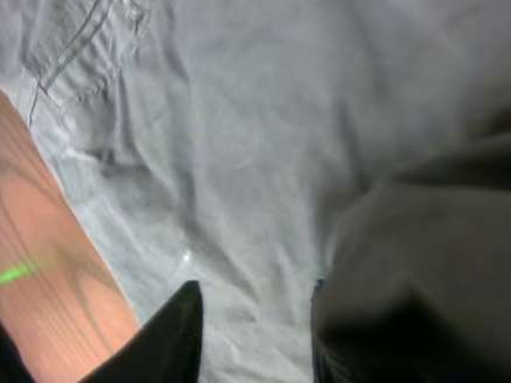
The range from the camera to the welt pocket located at (100, 50) is 16.2 cm.
Aligning the TCP with the welt pocket located at (100, 50) requires a shift to the left.
The tool-frame vertical offset from the gripper line to the welt pocket located at (100, 50) comes out to 5.2 cm up.
